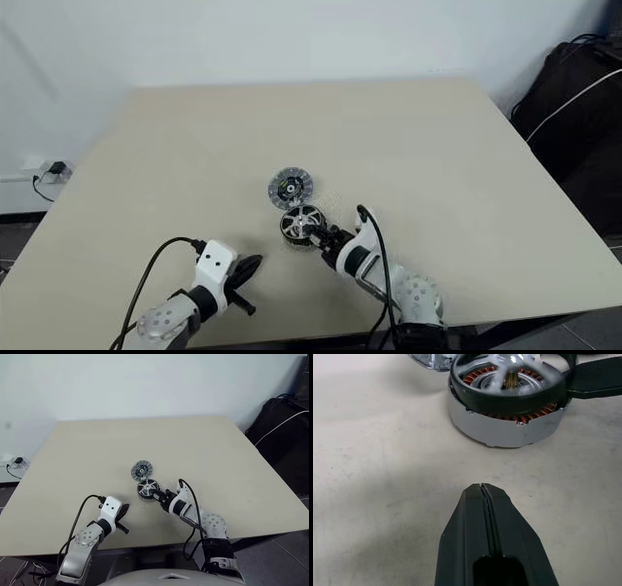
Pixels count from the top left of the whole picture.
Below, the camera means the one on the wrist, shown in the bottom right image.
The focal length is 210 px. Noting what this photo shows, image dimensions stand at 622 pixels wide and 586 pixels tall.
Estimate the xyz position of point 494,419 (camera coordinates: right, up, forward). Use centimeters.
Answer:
(1.6, 3.1, 12.9)

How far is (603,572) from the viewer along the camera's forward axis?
0.102m

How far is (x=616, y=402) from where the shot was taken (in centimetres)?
18.1

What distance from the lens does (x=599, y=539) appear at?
0.112 m

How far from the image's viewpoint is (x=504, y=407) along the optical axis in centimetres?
12.9

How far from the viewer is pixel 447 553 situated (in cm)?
6.1

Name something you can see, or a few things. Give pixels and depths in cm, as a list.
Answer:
- spoked rotor (505,393): 12.6 cm
- motor housing (505,431): 13.4 cm

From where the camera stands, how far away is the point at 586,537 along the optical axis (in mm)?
112

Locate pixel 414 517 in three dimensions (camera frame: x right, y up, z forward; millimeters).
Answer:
(-30, -27, 119)

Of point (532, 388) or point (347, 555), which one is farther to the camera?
point (532, 388)

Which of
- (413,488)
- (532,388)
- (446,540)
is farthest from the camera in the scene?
(532,388)

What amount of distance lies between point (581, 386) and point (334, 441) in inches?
6.84

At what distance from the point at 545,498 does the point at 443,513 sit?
0.198ft

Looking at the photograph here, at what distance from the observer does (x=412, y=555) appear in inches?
4.21

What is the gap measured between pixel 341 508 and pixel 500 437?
0.106 meters

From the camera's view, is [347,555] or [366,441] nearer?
[347,555]

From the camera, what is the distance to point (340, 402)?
182mm

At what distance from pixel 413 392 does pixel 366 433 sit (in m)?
0.060
